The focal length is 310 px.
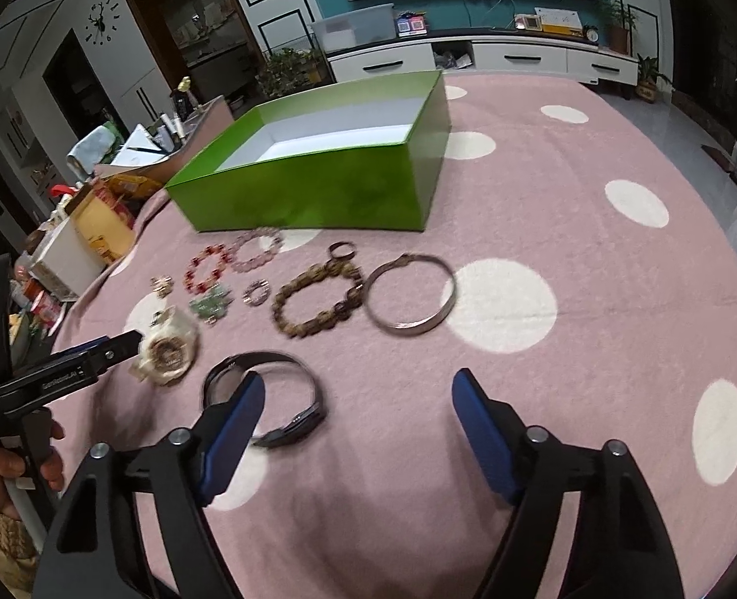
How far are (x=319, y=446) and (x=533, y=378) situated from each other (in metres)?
0.12

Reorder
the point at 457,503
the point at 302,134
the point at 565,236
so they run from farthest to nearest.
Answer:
the point at 302,134 > the point at 565,236 > the point at 457,503

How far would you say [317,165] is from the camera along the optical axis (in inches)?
7.79

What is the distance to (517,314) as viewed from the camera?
0.546 feet

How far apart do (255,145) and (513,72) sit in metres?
1.74

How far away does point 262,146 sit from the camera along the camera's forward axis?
15.80 inches

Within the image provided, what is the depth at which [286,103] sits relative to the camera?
35.5 cm

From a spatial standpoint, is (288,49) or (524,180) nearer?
(524,180)

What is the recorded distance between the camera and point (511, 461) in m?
0.07

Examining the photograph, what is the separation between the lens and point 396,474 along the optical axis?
133 mm

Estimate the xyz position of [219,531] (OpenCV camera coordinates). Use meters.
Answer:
(-0.088, 0.141, 0.127)

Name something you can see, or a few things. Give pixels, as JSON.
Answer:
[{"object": "black watch", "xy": [269, 394]}]

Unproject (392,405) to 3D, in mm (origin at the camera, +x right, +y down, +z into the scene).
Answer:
(13, 57, 156)

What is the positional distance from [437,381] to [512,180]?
0.634ft

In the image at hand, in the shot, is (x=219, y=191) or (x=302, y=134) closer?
(x=219, y=191)

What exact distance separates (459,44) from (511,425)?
2.00 m

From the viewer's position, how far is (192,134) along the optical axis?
0.42 metres

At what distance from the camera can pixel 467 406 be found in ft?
0.34
